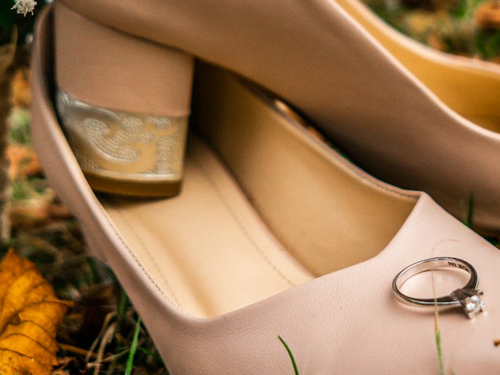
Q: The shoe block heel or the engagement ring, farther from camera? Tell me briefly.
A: The farther one is the shoe block heel.
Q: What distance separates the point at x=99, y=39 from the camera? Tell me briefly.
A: The point at x=99, y=39 sits about 34.2 centimetres away.
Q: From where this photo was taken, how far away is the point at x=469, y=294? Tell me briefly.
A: Depth: 27.0 centimetres.
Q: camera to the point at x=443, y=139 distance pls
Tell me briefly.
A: It's about 33.8 centimetres away.
